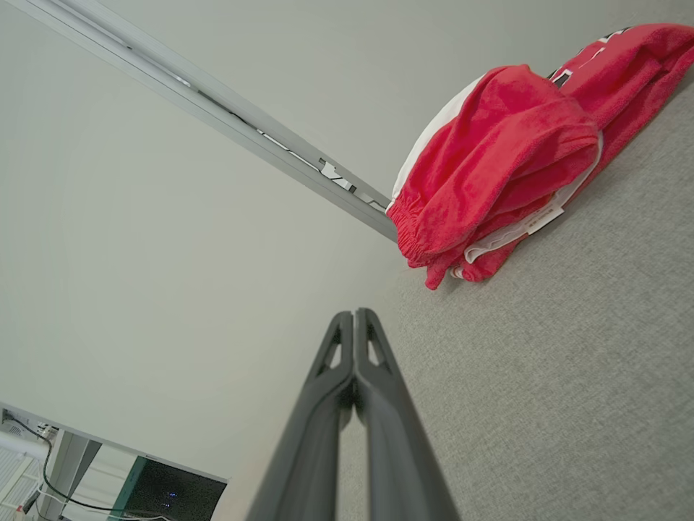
Which is at a greater distance from the camera, the folded red garment near (510, 153) or the wall rail near (207, 93)? Answer in JSON.
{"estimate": "wall rail"}

Which is at a greater distance from the camera, the grey table near (611, 375) or point (47, 330)? Answer in JSON.
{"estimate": "point (47, 330)"}

Which is at a greater distance from the camera, point (178, 422) or point (71, 206)? Answer in JSON.
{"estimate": "point (178, 422)"}

Which is at a greater distance from the camera, point (179, 363) or point (376, 210)? Answer in JSON.
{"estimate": "point (179, 363)"}

